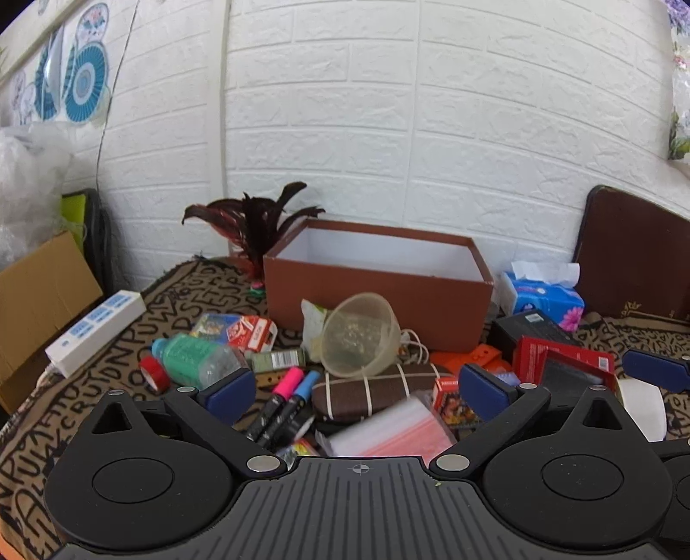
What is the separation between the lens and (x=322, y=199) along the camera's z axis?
525mm

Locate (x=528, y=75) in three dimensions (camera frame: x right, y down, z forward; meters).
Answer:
(0.263, -0.338, 0.362)

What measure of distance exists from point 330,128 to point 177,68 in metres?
0.343

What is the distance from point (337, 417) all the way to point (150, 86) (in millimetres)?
689

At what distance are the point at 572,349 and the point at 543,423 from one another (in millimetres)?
294

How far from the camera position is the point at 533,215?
47.3 cm

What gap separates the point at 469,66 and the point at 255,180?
0.404 meters

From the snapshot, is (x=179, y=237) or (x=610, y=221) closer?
(x=610, y=221)

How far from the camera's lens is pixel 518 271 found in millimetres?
478

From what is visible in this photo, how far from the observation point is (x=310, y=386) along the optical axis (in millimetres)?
335

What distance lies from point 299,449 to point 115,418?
222mm

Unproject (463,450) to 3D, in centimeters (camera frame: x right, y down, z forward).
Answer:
(2.3, 3.5, 6.3)

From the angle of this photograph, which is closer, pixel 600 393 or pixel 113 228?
pixel 600 393

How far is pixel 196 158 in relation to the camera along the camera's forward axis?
516 mm

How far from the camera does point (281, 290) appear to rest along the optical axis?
400 mm

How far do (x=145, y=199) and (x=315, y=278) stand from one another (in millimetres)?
494

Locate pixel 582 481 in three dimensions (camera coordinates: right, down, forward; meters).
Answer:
(0.043, 0.036, 0.043)

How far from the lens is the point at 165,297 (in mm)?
469

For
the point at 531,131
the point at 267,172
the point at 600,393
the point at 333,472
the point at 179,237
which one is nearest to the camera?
the point at 333,472

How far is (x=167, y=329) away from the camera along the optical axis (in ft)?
1.346

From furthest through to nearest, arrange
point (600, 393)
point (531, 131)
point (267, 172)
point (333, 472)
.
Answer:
point (267, 172) → point (531, 131) → point (600, 393) → point (333, 472)

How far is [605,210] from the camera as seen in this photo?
1.383ft

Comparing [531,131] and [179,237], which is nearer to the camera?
[531,131]
